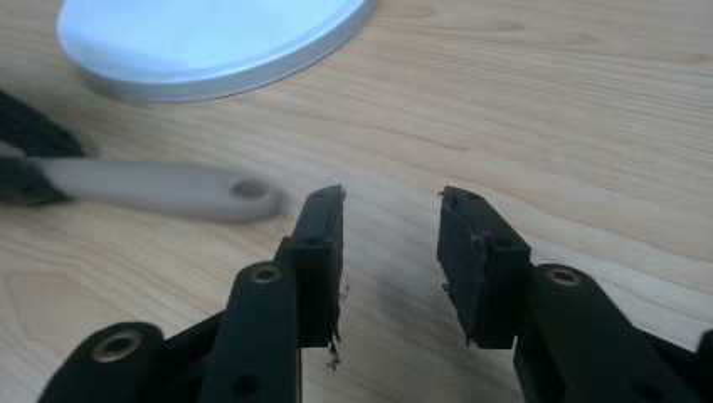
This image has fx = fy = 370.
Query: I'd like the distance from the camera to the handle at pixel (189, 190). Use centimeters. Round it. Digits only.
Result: 14
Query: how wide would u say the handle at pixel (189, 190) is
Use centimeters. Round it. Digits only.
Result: 2
